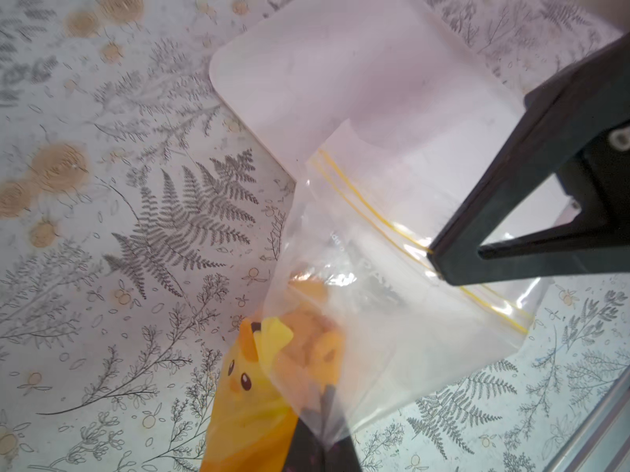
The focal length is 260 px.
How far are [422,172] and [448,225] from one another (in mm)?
204

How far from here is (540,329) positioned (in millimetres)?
266

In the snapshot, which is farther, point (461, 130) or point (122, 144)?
point (461, 130)

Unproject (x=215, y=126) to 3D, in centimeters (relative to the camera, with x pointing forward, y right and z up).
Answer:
(26.9, -9.8, 10.1)

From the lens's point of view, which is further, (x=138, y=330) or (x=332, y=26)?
(x=332, y=26)

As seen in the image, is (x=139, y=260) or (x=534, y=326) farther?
(x=534, y=326)

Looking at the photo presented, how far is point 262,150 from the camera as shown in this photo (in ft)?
0.886

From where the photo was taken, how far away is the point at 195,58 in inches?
11.11

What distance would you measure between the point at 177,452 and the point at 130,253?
0.513 ft

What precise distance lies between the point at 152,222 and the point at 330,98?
211 millimetres

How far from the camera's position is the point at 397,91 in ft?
0.996

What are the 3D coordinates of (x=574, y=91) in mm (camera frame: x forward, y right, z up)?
(73, 73, 38)

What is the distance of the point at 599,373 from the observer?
0.263 m

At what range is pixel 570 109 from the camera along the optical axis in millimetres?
72

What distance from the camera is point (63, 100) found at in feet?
0.839

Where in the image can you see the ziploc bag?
(406, 327)

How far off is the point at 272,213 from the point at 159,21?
0.224 metres

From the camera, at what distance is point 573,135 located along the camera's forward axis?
0.240 ft
